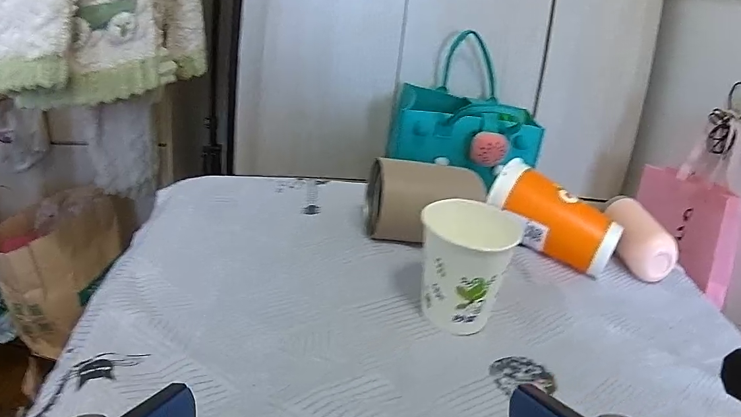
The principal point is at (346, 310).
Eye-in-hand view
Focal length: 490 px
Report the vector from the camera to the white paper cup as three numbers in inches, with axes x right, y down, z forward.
(3.1, -0.6, 12.1)
